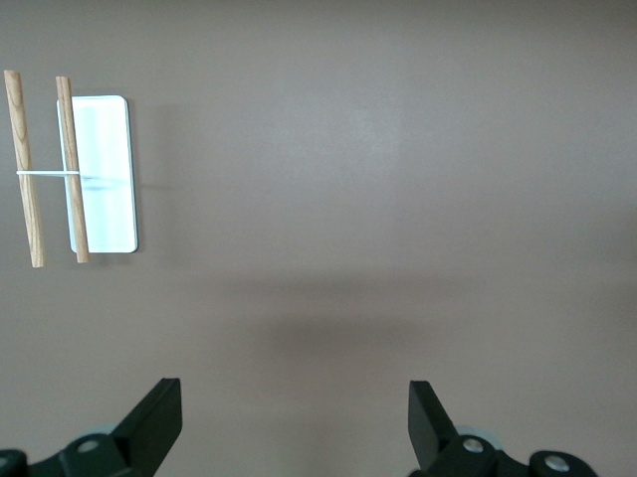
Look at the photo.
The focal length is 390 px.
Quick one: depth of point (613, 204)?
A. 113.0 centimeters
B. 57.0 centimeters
B

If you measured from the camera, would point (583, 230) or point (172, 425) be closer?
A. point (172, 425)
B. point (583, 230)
A

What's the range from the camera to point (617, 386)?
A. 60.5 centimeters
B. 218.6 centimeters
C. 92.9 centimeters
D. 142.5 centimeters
A

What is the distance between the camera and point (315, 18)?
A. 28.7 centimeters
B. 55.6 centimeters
B

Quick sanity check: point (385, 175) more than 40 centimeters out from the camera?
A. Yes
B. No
A

